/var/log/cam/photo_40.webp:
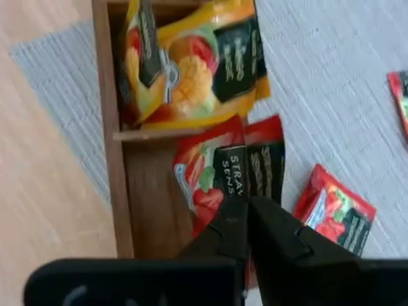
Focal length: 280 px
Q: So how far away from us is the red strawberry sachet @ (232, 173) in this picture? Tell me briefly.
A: Depth: 13.0cm.
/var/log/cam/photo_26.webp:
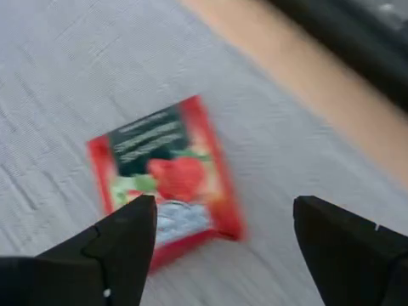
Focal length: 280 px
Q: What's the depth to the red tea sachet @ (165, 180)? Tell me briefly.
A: It's 13.1cm away.
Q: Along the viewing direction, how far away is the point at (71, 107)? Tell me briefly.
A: It's roughly 15.5cm from the lens.
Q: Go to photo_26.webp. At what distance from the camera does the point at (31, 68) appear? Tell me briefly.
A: Approximately 16.6cm.
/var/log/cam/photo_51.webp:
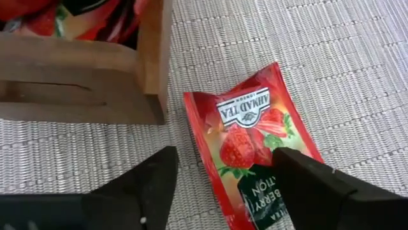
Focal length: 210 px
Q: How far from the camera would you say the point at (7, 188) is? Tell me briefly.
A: The camera is 12.3cm from the point at (7, 188).
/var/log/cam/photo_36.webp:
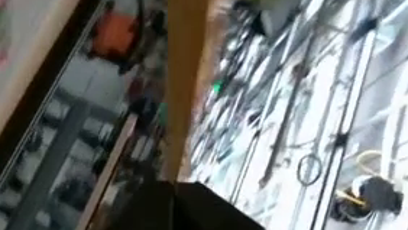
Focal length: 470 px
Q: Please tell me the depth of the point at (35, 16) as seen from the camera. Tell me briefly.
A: It's about 35.9cm away.
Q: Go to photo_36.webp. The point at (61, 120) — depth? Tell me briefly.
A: I'd estimate 269.3cm.
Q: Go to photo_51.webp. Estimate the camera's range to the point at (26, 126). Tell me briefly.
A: I'd say 13.1cm.
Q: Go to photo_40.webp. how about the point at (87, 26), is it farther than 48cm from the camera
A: No.
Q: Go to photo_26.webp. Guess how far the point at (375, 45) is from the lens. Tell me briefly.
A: Roughly 12.9cm.
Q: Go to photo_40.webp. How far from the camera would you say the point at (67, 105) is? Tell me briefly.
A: The camera is 18.4cm from the point at (67, 105).
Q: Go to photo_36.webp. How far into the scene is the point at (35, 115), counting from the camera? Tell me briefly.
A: It's 41.7cm away.
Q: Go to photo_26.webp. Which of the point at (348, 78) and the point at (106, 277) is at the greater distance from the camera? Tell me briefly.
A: The point at (348, 78) is more distant.
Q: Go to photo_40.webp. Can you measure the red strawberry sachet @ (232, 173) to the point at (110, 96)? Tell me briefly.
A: Somewhere around 8.0cm.
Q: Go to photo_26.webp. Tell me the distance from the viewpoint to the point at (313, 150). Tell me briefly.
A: The camera is 13.2cm from the point at (313, 150).
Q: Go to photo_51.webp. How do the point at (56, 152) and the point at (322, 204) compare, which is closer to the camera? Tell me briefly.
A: The point at (322, 204) is closer.
